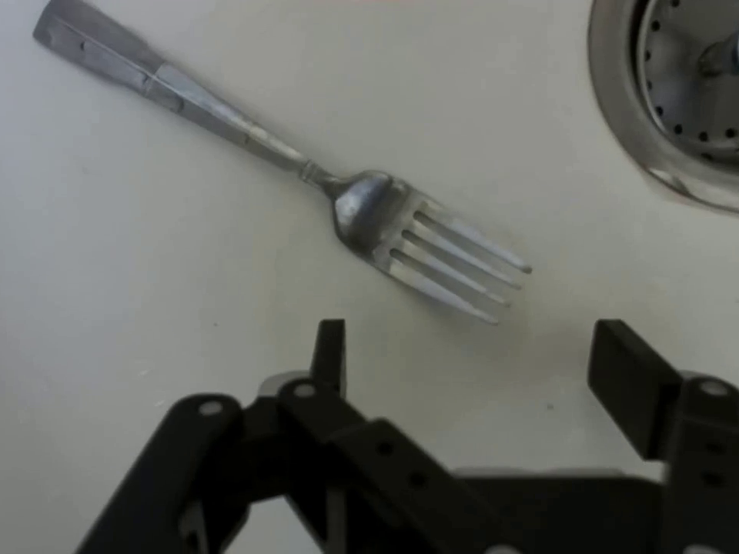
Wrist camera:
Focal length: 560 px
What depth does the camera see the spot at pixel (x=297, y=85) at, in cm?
19.3 centimetres from the camera.
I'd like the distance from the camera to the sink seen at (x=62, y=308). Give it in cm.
I'd say 20.0 centimetres.
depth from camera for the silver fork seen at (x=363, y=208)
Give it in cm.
It's about 18.7 centimetres away.
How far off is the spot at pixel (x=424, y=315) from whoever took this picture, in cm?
18.7 centimetres from the camera.
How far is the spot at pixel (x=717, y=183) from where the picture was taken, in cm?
18.0 centimetres or so.
